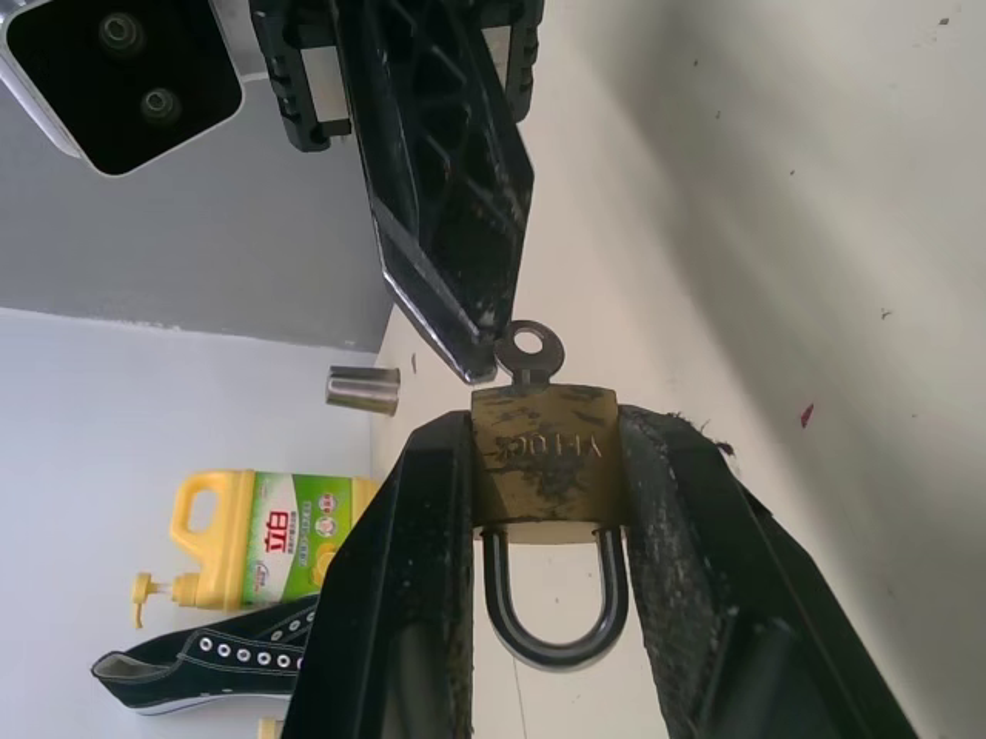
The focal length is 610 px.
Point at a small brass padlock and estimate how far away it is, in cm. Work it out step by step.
Pixel: (549, 478)
Opposite edges: (548, 328), (553, 668)
Span in the image = sqrt((553 - 548)**2 + (668 - 328)**2) = 340 px
Actual span ~ 5.4 cm
Depth = focal length * actual span / span in the image = 610 * 5.4 / 340 = 9.7 cm
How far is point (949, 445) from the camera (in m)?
0.119
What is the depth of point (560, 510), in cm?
8.7
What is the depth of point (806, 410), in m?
0.155
